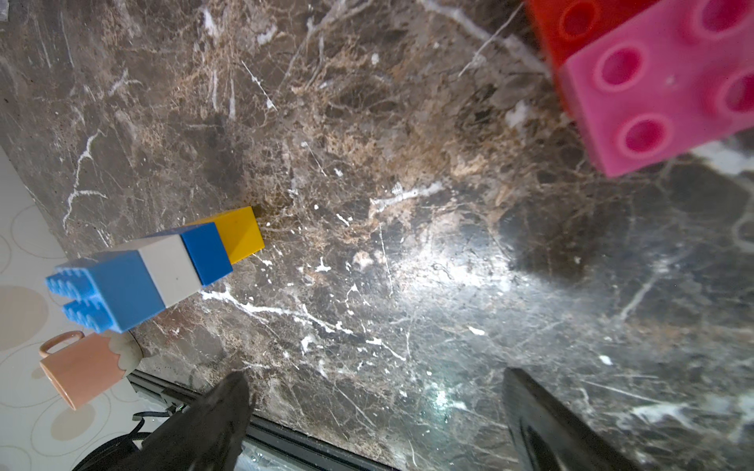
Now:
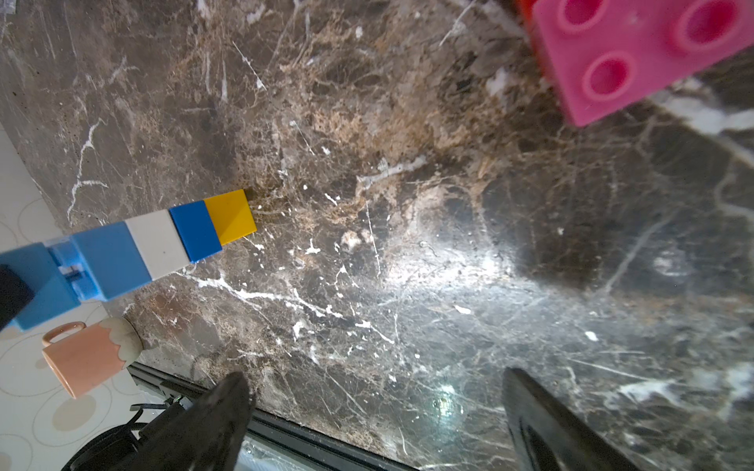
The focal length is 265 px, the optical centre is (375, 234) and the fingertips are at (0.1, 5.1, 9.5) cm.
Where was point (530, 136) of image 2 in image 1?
[549, 168]
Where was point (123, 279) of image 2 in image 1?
[137, 309]
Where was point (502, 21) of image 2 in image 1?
[523, 56]
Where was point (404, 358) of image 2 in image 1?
[415, 375]
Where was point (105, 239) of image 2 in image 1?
[118, 270]
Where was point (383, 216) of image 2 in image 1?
[396, 238]
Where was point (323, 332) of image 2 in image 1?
[333, 347]
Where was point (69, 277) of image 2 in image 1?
[83, 308]
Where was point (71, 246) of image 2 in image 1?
[85, 279]
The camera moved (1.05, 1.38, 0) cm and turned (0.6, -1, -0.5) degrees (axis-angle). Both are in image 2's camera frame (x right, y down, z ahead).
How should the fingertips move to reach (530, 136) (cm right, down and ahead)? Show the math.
Match in image 1: (549, 168)
Lens distortion: small
Without the rotation = (549, 168) rotated by (-0.6, 1, 0.5) degrees = (556, 172)
Disparity in y = 172 - 136 = 36 px
Pixels from centre = 172 - 234 = -62 px
Depth = (focal length × move down - pixels from centre × move ahead) / disparity = (265 × 1.38 - (-62) × 0) / 36 = (365.7 - 0) / 36 = 365.7 / 36 = 10.2 cm
Right of the camera ≈ 6.0 cm
Down from the camera ≈ -3.5 cm
Offset = (right, down, depth) - fingertips = (6.0, -3.5, 10.2) - (0.1, 5.1, 9.5) = (5.9, -8.6, 0.7) cm
Would closing now pinch that exact spot? no
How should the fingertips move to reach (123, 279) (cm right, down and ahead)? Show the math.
Match in image 1: (137, 309)
Lens distortion: small
Without the rotation = (137, 309) rotated by (-0.6, 1, 0.5) degrees = (144, 309)
Disparity in y = 309 - 279 = 30 px
Pixels from centre = 309 - 234 = 75 px
Depth = (focal length × move down - pixels from centre × move ahead) / disparity = (265 × 1.38 - 75 × 0) / 30 = (365.7 - 0) / 30 = 365.7 / 30 = 12.2 cm
Right of the camera = (x - centre x) × depth / focal length = (123 - 375) × 12.2 / 265 = -11.6 cm
Down from the camera = (y - centre y) × depth / focal length = (279 - 234) × 12.2 / 265 = 2.1 cm
Offset = (right, down, depth) - fingertips = (-11.6, 2.1, 12.2) - (0.1, 5.1, 9.5) = (-11.7, -3.0, 2.7) cm
Would closing now pinch that exact spot? no
